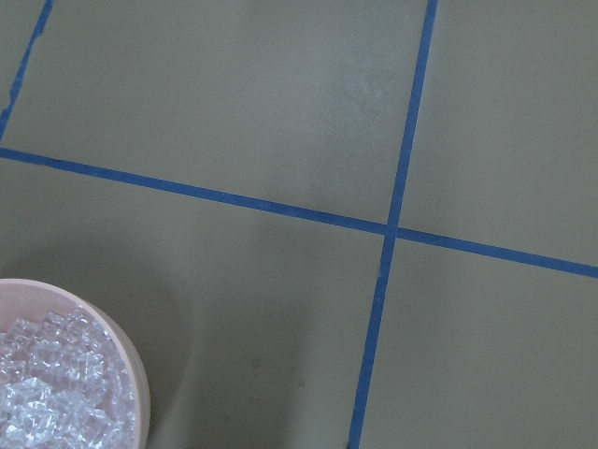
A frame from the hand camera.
Q: What distance separates point x=550, y=129 from the camera (cm)? Roughly is fine. Just the number.
A: 42
Q: Give me the range from the camera to point x=453, y=54. I need it in cm. Roughly is fine. Just the number.
A: 44
Q: Can you tell how far point x=58, y=207 is from the camera (cm)? Roughly is fine. Just the number.
A: 42
Q: Which is the more distant of point x=106, y=50 and point x=266, y=334?
A: point x=106, y=50
Q: Tell me the distance from the viewpoint to point x=476, y=296. I need it in cm. Roughly is fine. Just the number.
A: 39
Q: camera to point x=59, y=376 distance pls
I need it in cm. Roughly is fine. Just the number.
A: 34
